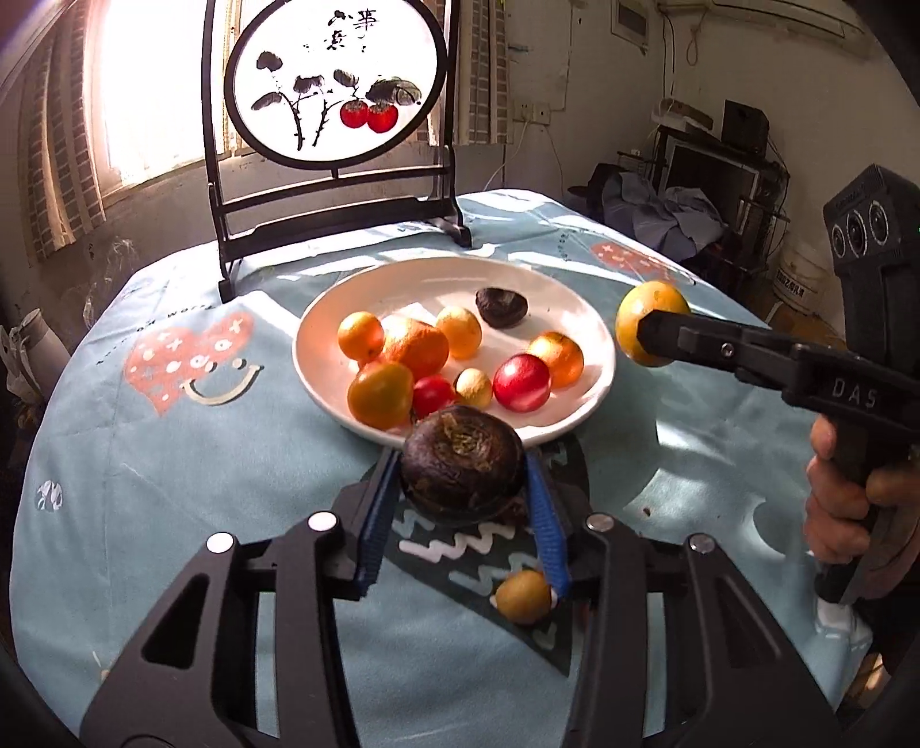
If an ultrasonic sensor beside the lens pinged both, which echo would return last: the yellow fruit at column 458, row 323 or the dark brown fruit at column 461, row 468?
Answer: The yellow fruit
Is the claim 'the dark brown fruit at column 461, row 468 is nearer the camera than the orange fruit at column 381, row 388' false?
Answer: No
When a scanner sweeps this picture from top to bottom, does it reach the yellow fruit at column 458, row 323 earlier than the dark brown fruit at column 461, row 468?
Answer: Yes
